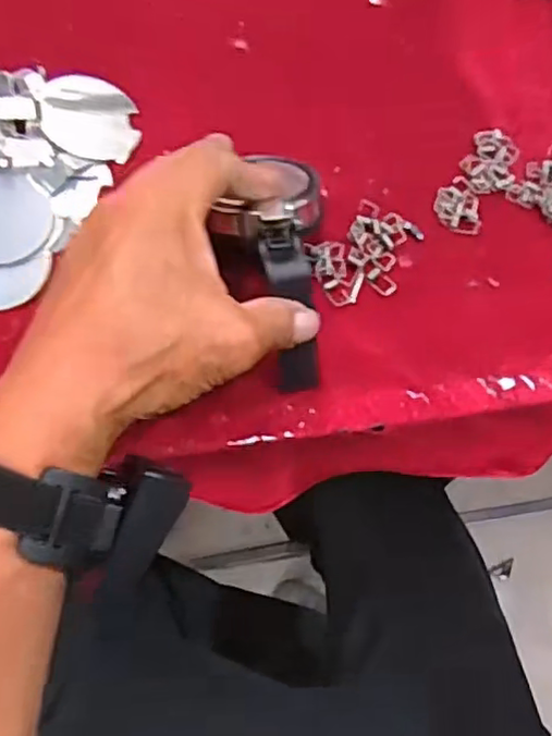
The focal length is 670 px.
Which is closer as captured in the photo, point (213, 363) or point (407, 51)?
point (213, 363)

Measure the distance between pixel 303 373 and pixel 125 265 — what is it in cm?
11.6

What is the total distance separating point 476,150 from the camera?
1.396ft

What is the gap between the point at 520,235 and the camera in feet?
1.320

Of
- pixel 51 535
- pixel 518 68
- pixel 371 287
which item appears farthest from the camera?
pixel 518 68

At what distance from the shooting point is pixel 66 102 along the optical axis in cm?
41.7

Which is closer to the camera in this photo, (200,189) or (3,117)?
(200,189)

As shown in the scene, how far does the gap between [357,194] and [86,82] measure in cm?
16.8

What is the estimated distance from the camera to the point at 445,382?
14.44 inches

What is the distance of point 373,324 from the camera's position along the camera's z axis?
14.93 inches

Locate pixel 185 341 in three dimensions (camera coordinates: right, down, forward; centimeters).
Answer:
(-3.5, -0.9, 27.6)

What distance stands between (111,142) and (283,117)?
0.103 metres

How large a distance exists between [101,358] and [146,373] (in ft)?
0.057

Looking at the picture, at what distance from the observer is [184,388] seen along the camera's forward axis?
0.282m

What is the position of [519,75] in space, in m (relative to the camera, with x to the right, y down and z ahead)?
(0.159, -0.185, 0.453)

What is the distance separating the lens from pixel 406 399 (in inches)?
14.23

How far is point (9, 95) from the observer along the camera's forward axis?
16.12 inches

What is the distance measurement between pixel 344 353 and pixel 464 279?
0.087 metres

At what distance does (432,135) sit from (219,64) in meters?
0.138

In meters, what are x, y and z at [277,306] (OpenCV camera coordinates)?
(0.002, -0.027, 0.321)

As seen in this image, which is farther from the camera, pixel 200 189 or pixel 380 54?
pixel 380 54

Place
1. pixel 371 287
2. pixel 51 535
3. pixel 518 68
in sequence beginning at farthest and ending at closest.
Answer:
pixel 518 68 → pixel 371 287 → pixel 51 535

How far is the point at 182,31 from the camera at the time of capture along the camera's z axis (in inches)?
18.10
